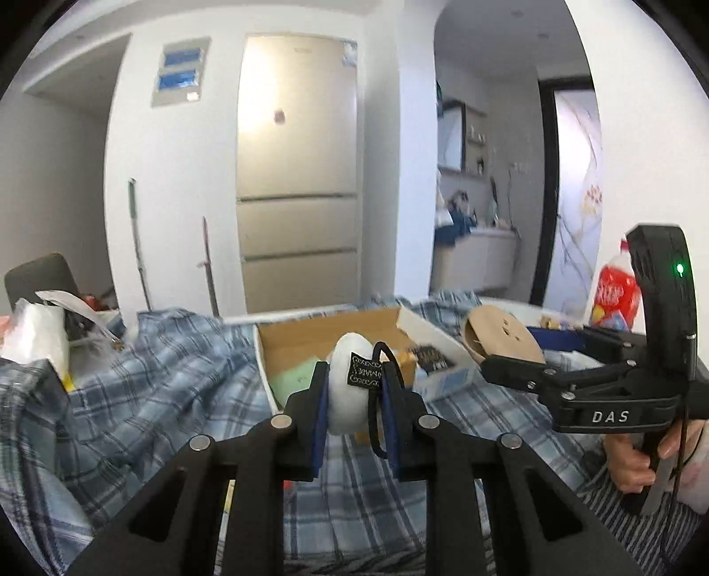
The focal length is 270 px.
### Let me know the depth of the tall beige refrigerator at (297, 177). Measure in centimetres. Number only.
103.3

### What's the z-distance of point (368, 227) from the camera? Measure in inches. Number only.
66.2

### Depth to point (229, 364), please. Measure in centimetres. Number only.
32.0

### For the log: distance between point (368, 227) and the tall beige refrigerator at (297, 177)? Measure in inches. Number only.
28.7

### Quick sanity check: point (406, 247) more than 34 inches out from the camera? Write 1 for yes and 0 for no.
1

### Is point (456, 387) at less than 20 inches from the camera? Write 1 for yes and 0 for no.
1

